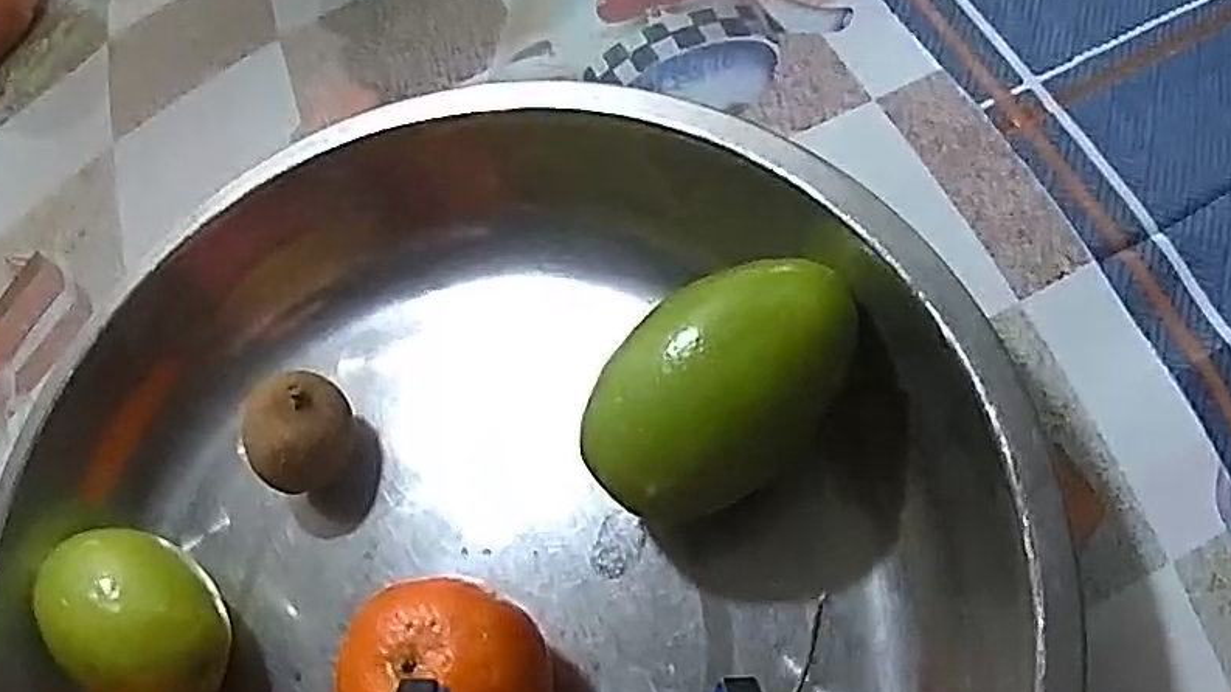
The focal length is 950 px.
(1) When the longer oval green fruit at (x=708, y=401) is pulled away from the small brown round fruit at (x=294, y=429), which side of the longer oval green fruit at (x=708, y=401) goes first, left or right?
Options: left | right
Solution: right
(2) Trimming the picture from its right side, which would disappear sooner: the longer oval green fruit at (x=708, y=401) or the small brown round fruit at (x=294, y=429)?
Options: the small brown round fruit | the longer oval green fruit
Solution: the longer oval green fruit
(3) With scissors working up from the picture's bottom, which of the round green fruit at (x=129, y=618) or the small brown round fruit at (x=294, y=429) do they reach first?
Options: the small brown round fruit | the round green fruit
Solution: the round green fruit
